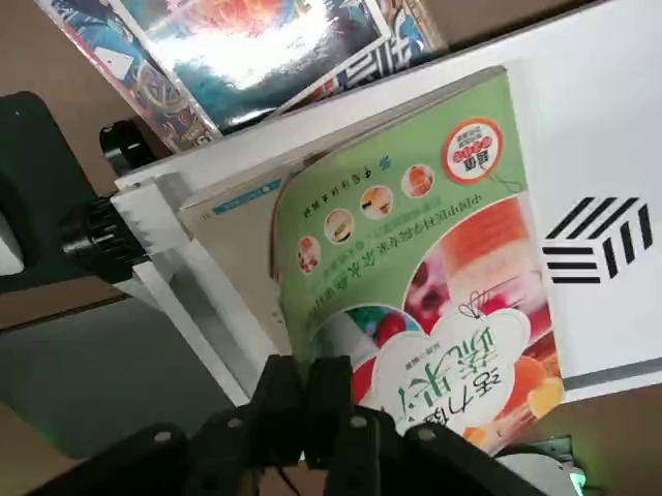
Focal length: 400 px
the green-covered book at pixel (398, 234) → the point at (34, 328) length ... 41.3 centimetres
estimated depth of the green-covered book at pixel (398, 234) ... 18.7 centimetres
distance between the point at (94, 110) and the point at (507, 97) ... 29.5 centimetres
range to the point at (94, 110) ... 30.7 centimetres
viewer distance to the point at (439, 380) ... 22.8 centimetres
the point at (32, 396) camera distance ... 46.1 centimetres
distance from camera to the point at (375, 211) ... 18.0 centimetres
